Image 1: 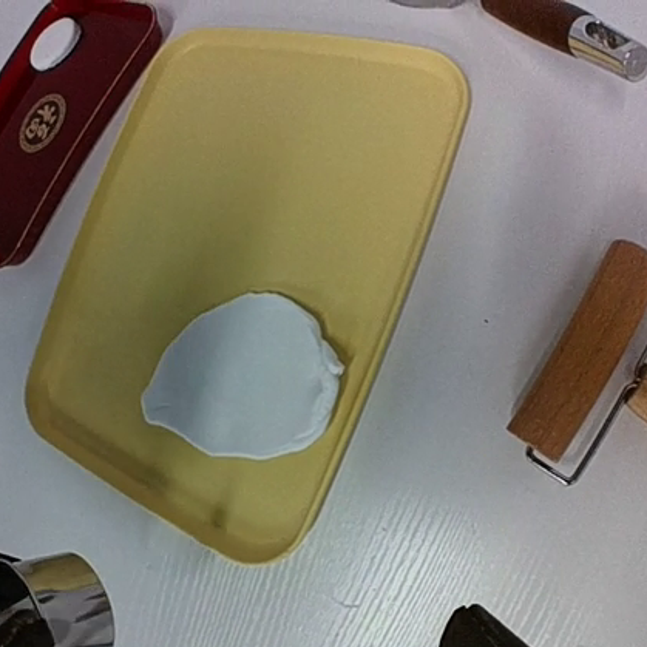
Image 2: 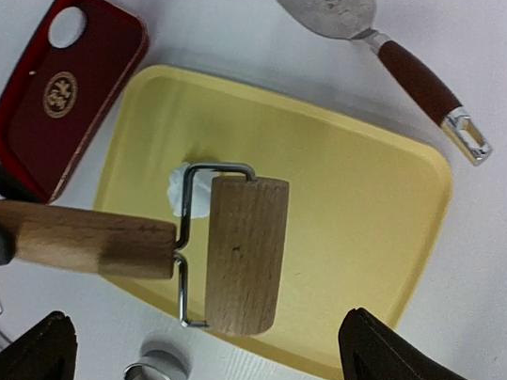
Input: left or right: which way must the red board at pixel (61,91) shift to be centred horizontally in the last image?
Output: Right.
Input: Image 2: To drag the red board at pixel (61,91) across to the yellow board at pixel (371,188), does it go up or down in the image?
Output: Down.
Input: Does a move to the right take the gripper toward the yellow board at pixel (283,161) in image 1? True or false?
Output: True.
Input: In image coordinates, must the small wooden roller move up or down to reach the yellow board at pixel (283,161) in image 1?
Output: Up.
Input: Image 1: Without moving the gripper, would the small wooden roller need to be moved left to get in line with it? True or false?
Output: True.
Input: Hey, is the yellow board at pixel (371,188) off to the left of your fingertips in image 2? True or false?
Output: False.
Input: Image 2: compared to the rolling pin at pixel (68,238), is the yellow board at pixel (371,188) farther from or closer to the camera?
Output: Farther.
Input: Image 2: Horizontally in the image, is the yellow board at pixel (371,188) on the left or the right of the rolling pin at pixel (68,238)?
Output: Right.
